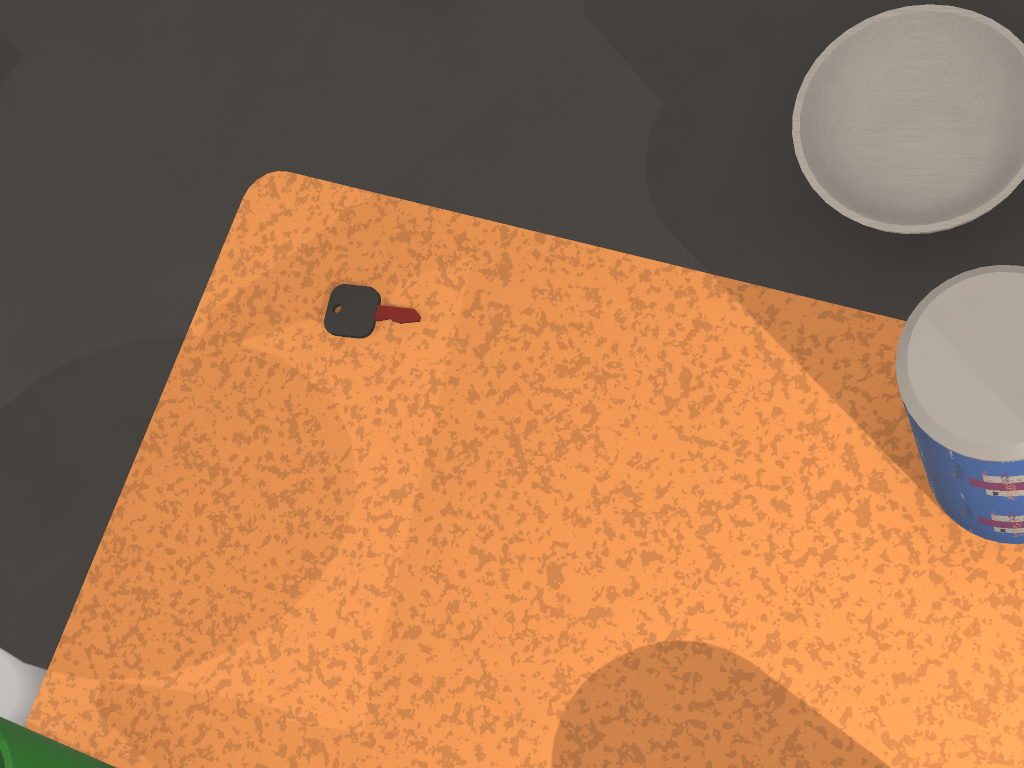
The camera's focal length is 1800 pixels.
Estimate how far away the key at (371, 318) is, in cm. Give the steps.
Physical size ≈ 2.0 cm
Endpoints: (370, 334), (375, 290)
Apparent size = √((375 - 370)² + (334 - 290)²) = 44 px
Depth = focal length · physical size / apparent size = 1800 · 2.0 / 44 = 81.8 cm
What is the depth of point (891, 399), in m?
0.702
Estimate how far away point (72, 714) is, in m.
0.764
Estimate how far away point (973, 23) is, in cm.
71.1
